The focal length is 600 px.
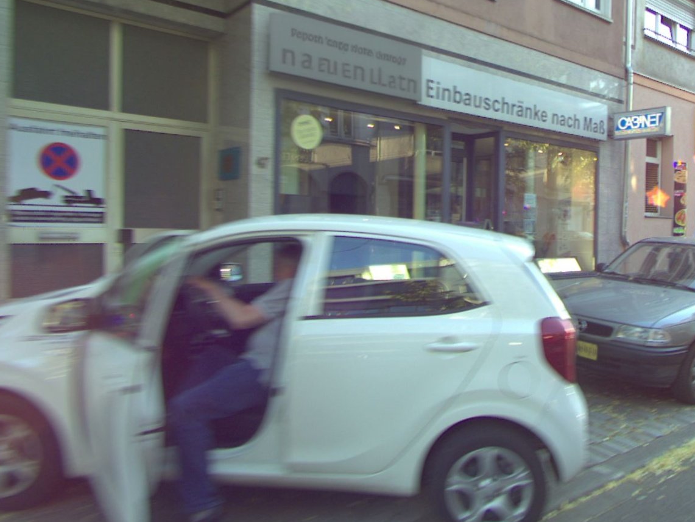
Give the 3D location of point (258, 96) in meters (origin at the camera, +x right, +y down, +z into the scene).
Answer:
(-0.99, -1.79, 6.89)

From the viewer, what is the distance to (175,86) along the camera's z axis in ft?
24.7

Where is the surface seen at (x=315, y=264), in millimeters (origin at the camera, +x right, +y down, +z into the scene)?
(-175, 18, 3506)

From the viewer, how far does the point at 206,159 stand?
776 centimetres

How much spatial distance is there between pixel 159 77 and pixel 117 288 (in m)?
4.81

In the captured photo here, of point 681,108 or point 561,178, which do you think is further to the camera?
point 681,108

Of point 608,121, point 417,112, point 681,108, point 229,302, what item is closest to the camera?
point 229,302

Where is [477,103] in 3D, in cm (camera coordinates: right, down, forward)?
(189, -221, 857)

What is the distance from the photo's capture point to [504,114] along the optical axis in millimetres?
8988

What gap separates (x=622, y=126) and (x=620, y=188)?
3.80 ft

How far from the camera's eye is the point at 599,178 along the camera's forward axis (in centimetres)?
1081

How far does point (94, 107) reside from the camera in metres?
6.97

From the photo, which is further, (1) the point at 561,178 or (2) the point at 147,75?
(1) the point at 561,178

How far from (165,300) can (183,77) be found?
15.7ft

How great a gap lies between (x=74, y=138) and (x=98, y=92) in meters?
0.56

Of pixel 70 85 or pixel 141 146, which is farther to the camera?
pixel 141 146

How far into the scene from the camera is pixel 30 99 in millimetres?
6633

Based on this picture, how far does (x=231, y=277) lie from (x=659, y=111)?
8.98 meters

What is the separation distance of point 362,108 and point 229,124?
5.42 feet

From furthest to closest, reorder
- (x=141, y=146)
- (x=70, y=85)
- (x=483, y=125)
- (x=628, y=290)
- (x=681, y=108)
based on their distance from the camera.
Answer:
(x=681, y=108), (x=483, y=125), (x=141, y=146), (x=70, y=85), (x=628, y=290)

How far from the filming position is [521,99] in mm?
9135

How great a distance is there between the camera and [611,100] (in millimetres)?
10904

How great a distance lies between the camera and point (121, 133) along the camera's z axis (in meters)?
7.15
